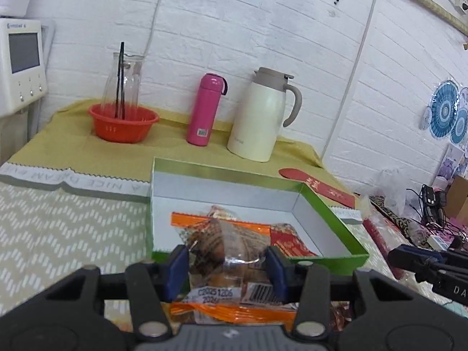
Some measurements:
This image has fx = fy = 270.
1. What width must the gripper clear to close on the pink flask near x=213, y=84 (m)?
I'd put it at 0.062 m.
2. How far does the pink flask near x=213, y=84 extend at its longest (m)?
About 0.200 m.
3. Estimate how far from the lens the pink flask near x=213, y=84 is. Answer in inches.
26.6 in.
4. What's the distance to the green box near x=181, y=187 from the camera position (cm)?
The green box near x=181, y=187 sits about 43.3 cm away.
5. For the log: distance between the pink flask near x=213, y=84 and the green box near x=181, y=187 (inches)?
My estimate is 14.3 in.
